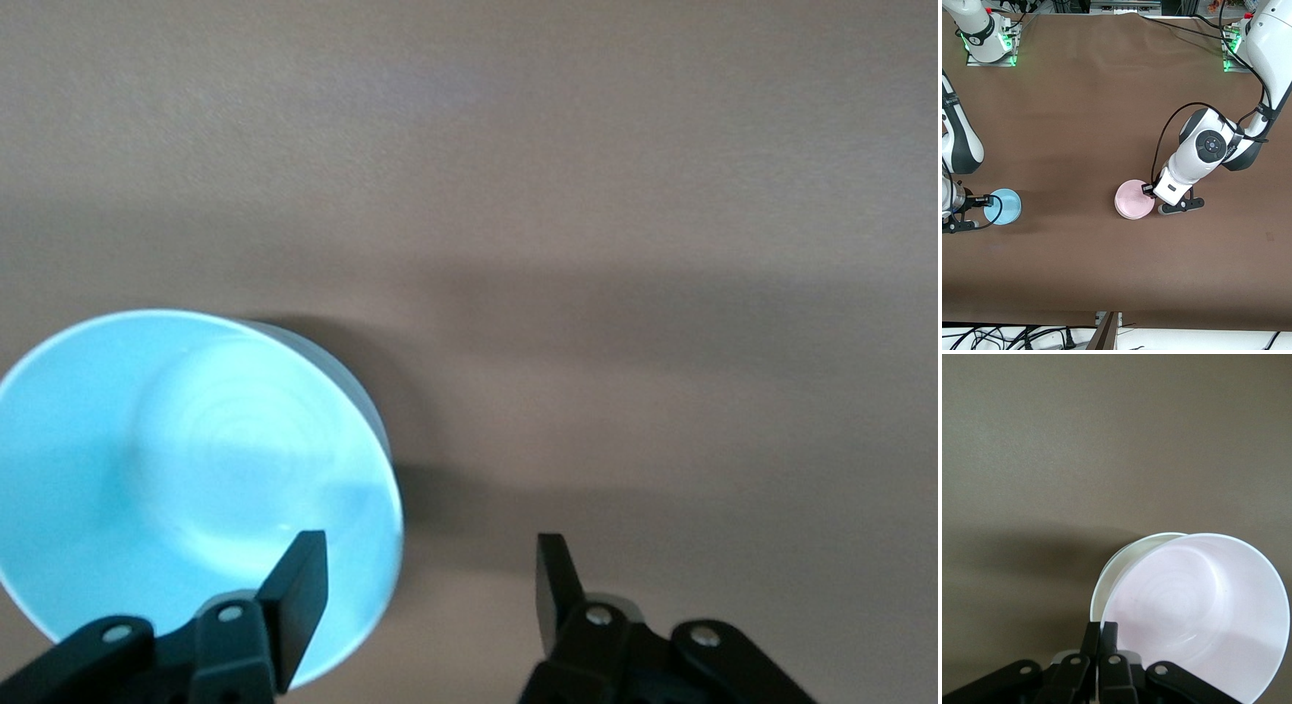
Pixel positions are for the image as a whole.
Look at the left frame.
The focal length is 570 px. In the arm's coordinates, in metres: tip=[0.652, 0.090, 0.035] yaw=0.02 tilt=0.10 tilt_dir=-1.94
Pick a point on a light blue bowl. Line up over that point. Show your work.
Light blue bowl: pixel (192, 470)
Where the gripper would land: (445, 499)
Offset right in the picture ≈ -0.086 m
Offset up in the picture ≈ 0.015 m
Picture right, in the arm's axes = (cos(yaw), sin(yaw)) = (cos(0.02), sin(0.02)) = (1.000, 0.020)
Picture up, in the arm's axes = (-sin(yaw), cos(yaw)) = (-0.020, 1.000)
Move = offset right × picture right + offset up × picture up = -0.086 × (1.000, 0.020) + 0.015 × (-0.020, 1.000) = (-0.086, 0.013) m
New position = tip + move = (0.652, 0.090) + (-0.086, 0.013) = (0.566, 0.103) m
Length of the move = √((-0.086)² + 0.013²) = 0.087 m
Already lined up (within 0.02 m)? 0.087 ≥ 0.02, so no
